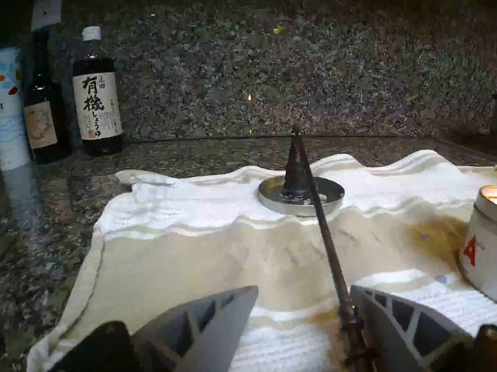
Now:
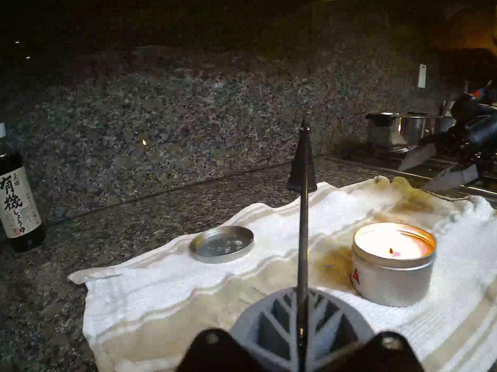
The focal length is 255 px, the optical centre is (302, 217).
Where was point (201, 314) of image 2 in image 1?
[234, 244]
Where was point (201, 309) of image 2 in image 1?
[237, 239]
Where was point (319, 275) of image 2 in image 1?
[407, 241]
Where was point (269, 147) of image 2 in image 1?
[373, 113]
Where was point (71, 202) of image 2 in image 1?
[159, 124]
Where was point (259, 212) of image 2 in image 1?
[345, 163]
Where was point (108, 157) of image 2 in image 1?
[204, 87]
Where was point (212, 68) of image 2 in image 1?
[327, 13]
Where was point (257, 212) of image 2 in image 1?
[342, 163]
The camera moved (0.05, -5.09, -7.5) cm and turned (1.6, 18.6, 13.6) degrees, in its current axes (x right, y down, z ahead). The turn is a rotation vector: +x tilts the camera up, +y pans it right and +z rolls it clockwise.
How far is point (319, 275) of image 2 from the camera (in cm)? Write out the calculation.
In image 1: (407, 241)
Lens distortion: small
Without the rotation = (407, 241) rotated by (-1.6, -18.6, -13.6) degrees = (323, 232)
Disparity in y = 232 − 275 = -43 px
Pixels from centre = 232 − 217 = 15 px
Depth = (focal length × move down − pixels from centre × move ahead) ÷ disparity = (255 × (-5.09) − 15 × (-7.5)) ÷ (-43) = (-1297.95 − (-112.5)) ÷ (-43) = -1185.45 ÷ (-43) = 27.6 cm
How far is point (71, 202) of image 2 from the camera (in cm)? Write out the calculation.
In image 1: (159, 124)
Lens distortion: too large to triangulate
Depth ≈ 42.0 cm
